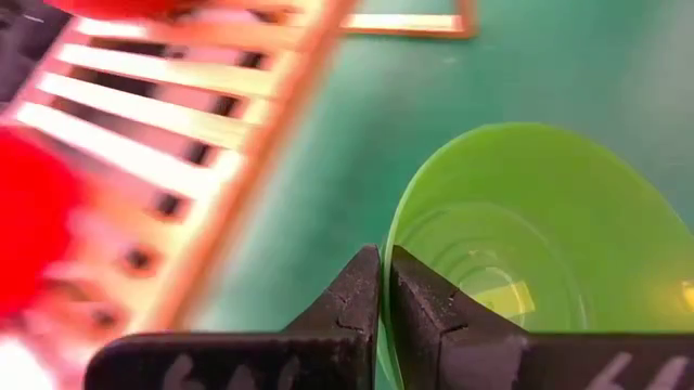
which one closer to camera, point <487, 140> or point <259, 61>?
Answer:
Point <487, 140>
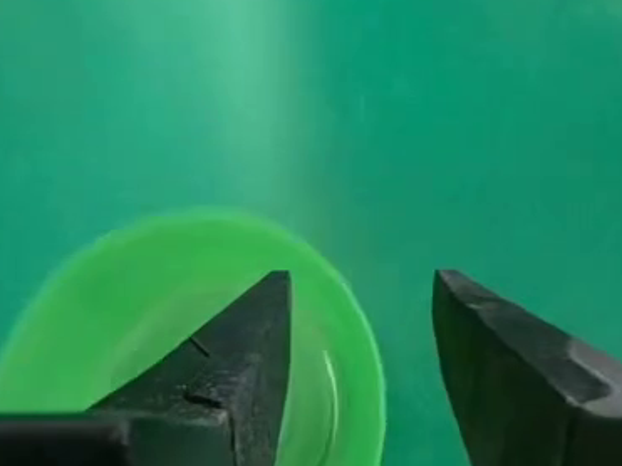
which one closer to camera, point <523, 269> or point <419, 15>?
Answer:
Point <523, 269>
